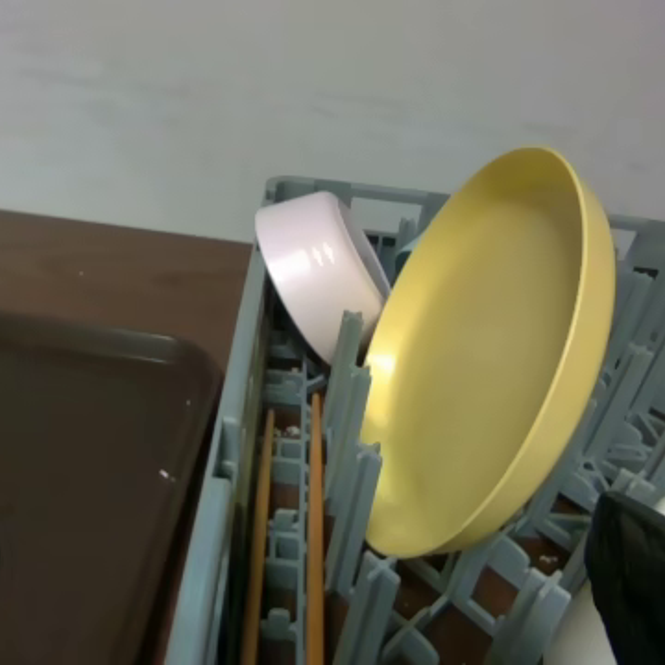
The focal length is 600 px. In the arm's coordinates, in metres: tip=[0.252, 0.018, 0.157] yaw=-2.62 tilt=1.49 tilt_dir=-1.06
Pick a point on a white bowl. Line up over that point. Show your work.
White bowl: pixel (327, 276)
Going straight down, the gripper lands: below the picture
Offset right in the picture ≈ 0.030 m
Offset up in the picture ≈ 0.246 m
Picture right, in the arm's axes = (cos(yaw), sin(yaw)) = (cos(-2.62), sin(-2.62)) = (-0.867, -0.498)
Picture up, in the arm's axes = (-sin(yaw), cos(yaw)) = (0.498, -0.867)
Move = offset right × picture right + offset up × picture up = 0.030 × (-0.867, -0.498) + 0.246 × (0.498, -0.867) = (0.096, -0.228) m
New position = tip + move = (0.252, 0.018) + (0.096, -0.228) = (0.348, -0.210) m
Length of the move = √(0.096² + (-0.228)²) = 0.247 m
Lined up before moving (within 0.02 m)? 0.247 ≥ 0.02, so no
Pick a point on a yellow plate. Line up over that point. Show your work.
Yellow plate: pixel (492, 333)
Going straight down, the gripper lands: below the picture
Offset right in the picture ≈ 0.102 m
Offset up in the picture ≈ 0.177 m
Picture right, in the arm's axes = (cos(yaw), sin(yaw)) = (cos(-2.62), sin(-2.62)) = (-0.867, -0.498)
Picture up, in the arm's axes = (-sin(yaw), cos(yaw)) = (0.498, -0.867)
Move = offset right × picture right + offset up × picture up = 0.102 × (-0.867, -0.498) + 0.177 × (0.498, -0.867) = (0.000, -0.204) m
New position = tip + move = (0.252, 0.018) + (0.000, -0.204) = (0.252, -0.186) m
Length of the move = √(0.000² + (-0.204)²) = 0.204 m
Lined up before moving (within 0.02 m)? 0.204 ≥ 0.02, so no
